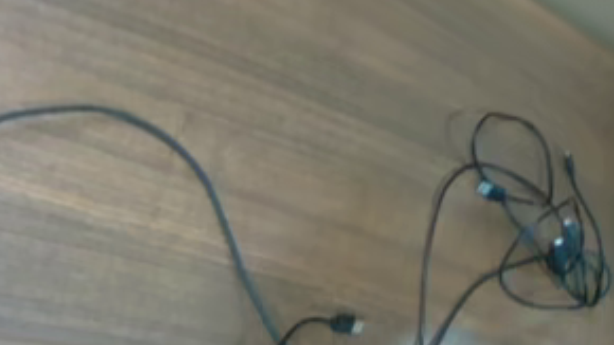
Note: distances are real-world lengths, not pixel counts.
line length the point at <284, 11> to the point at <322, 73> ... 6.1 centimeters
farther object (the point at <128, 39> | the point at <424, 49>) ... the point at <424, 49>
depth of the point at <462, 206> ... 65.1 centimeters
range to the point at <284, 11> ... 59.2 centimeters
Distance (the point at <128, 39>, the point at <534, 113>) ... 43.4 centimeters
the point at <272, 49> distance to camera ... 57.7 centimeters
